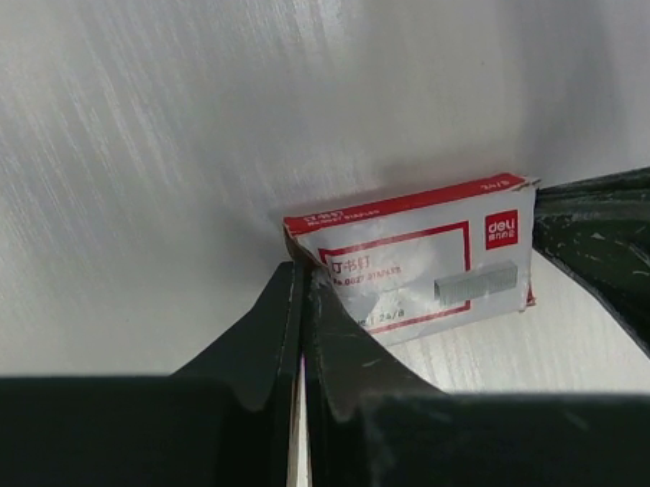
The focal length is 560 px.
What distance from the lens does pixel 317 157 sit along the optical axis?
14.0 centimetres

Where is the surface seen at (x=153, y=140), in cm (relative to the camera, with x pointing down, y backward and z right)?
(-2.4, -12.5, -3.9)

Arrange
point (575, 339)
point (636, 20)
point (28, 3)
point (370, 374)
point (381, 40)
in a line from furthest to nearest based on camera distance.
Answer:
point (575, 339)
point (636, 20)
point (381, 40)
point (28, 3)
point (370, 374)

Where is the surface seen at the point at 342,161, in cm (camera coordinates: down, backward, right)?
(-2.1, -14.2, 0.4)

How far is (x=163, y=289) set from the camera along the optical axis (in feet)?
0.458

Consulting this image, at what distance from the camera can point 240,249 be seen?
14.2 cm

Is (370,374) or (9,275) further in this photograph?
(9,275)

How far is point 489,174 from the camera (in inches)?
6.22

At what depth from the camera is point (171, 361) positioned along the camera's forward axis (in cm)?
14.8

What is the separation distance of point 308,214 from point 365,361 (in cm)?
6.5

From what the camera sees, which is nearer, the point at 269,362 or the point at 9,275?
the point at 269,362

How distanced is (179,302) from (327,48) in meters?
0.073

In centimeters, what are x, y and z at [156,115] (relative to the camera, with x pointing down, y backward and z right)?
(-2.9, -12.3, -3.8)

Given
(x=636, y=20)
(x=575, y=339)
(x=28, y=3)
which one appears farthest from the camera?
(x=575, y=339)

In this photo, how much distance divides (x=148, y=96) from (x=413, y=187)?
0.072m

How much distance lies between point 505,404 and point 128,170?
0.111 metres

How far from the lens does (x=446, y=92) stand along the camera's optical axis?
0.474 feet

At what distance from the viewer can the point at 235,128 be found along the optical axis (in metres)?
0.130

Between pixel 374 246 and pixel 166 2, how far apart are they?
0.242 feet

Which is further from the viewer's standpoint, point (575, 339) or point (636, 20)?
point (575, 339)

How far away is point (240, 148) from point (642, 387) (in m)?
0.176

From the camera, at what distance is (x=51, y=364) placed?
13.7 centimetres

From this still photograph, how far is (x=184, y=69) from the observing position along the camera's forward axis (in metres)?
0.122
